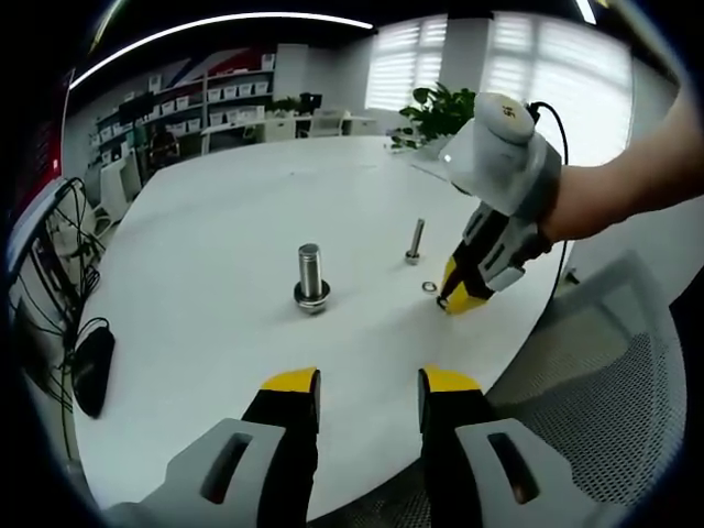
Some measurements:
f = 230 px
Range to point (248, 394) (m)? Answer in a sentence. In this image, the depth of point (248, 394) is roughly 0.151 meters.
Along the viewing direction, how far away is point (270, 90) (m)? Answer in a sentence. The distance from the camera to point (270, 90) is 3.648 meters.
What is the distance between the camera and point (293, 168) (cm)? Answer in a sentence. Point (293, 168) sits 58.7 centimeters from the camera.
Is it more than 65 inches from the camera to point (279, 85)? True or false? true
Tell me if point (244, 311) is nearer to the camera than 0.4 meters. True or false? true
